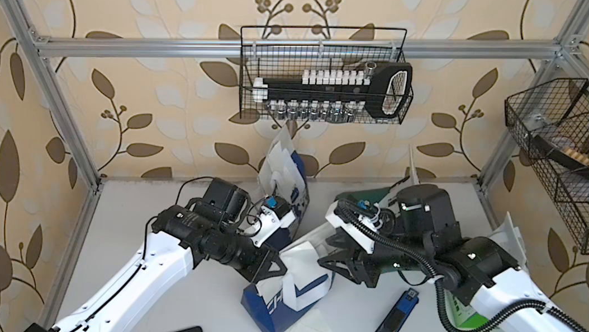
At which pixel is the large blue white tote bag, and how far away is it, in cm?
(282, 165), 100.8 cm
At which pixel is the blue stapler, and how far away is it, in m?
(392, 325), 0.939 m
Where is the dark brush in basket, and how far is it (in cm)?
(572, 159), 75.7 cm
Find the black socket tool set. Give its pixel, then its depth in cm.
(379, 89), 85.3 cm
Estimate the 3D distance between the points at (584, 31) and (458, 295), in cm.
75.2
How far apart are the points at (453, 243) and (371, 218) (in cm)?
11.6
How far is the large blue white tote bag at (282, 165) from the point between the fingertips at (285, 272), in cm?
33.6
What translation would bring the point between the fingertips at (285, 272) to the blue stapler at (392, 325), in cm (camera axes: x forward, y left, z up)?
17.5, -25.2, -14.2
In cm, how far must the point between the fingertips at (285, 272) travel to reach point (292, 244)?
5.5
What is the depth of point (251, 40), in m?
0.936
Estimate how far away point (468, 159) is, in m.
1.216
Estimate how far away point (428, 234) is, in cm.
55.8
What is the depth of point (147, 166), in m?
1.235
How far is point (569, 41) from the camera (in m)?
0.901
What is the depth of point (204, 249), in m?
0.566
